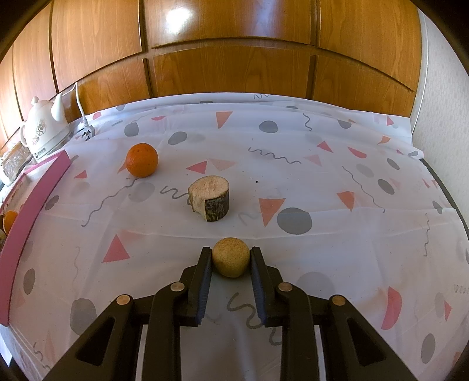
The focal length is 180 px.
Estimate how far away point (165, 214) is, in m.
0.15
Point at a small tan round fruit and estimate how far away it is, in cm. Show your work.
Location: (230, 253)
Opposite edges: (229, 277), (232, 237)
Size in the image = √((232 − 229)² + (277 − 237)²) = 40 px
Actual size ≈ 2.5 cm
Depth = focal length × actual size ÷ size in the image = 180 × 2.5 ÷ 40 = 11.2 cm
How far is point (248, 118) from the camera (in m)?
0.25
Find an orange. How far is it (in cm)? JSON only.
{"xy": [142, 156], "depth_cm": 17.2}
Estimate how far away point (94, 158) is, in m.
0.22
